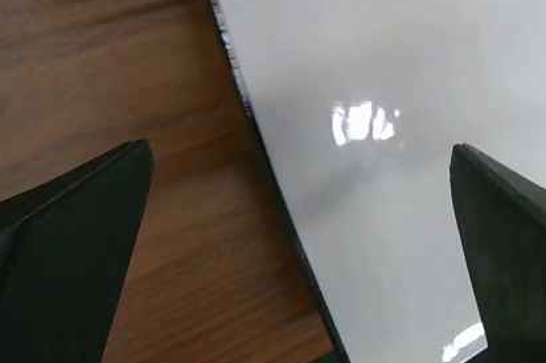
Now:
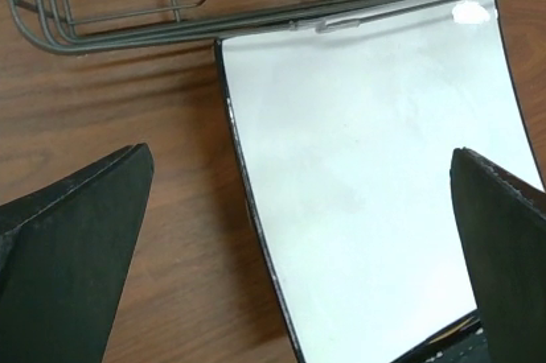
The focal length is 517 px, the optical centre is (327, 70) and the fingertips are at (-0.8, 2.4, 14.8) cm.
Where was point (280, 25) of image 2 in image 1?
out of view
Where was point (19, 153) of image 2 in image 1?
out of view
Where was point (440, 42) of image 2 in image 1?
out of view
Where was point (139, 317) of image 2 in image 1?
[150, 293]
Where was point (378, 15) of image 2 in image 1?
out of view
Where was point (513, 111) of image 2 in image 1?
out of view
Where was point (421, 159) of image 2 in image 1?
[499, 78]
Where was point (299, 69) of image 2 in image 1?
out of view
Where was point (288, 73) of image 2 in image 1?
out of view
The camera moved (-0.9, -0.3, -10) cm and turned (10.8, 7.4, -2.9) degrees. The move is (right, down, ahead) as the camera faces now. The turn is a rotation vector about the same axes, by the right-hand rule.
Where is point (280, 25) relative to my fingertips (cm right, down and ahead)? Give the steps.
Match in image 1: out of view, so can't triangulate
Estimated depth ≈ 29.9 cm
Right of the camera = (x - centre x) × depth / focal length = (280 - 327) × 29.9 / 517 = -2.7 cm
Down from the camera = (y - centre y) × depth / focal length = (25 - 70) × 29.9 / 517 = -2.6 cm
Offset = (right, down, depth) - fingertips = (-2.7, -2.6, 29.9) - (-0.8, 2.4, 14.8) = (-1.9, -5.0, 15.1) cm
Would closing now pinch that exact spot? no
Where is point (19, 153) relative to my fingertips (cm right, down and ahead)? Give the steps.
Match in image 1: out of view, so can't triangulate
Estimated depth ≈ 29.9 cm
Right of the camera ≈ -18.0 cm
Down from the camera ≈ 4.9 cm
Offset = (right, down, depth) - fingertips = (-18.0, 4.9, 29.9) - (-0.8, 2.4, 14.8) = (-17.2, 2.5, 15.1) cm
Would closing now pinch that exact spot? no
